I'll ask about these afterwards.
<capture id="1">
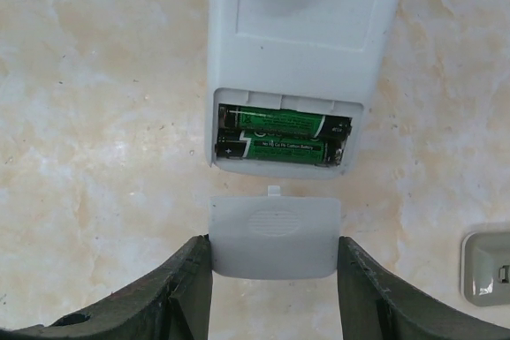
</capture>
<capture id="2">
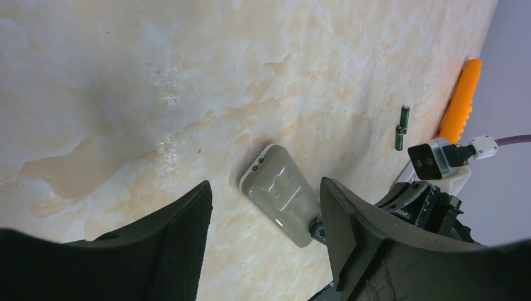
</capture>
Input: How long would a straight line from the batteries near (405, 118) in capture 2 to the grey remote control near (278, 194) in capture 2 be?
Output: That's roughly 275 millimeters.
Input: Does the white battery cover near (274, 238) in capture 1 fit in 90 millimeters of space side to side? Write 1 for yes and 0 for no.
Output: 1
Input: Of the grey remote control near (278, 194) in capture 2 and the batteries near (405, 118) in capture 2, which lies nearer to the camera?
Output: It's the grey remote control.
